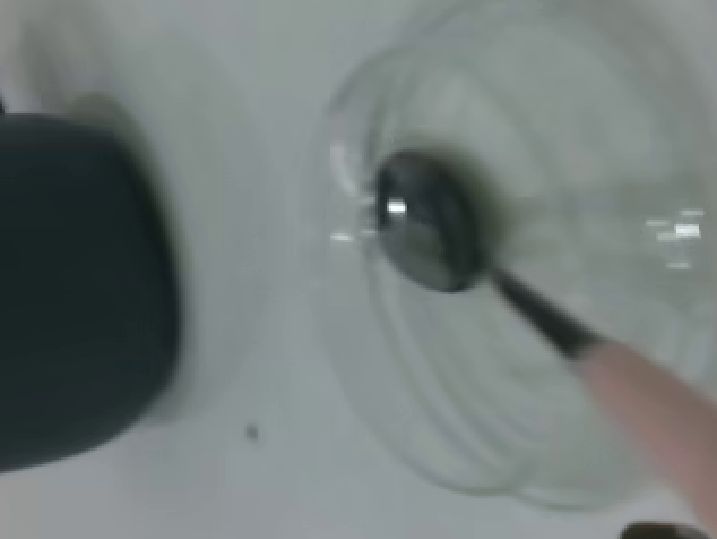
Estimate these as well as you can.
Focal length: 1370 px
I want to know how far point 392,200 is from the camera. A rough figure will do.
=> Depth: 25 cm.
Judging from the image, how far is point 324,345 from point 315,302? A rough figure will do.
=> Around 1 cm.
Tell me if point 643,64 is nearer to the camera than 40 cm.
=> Yes
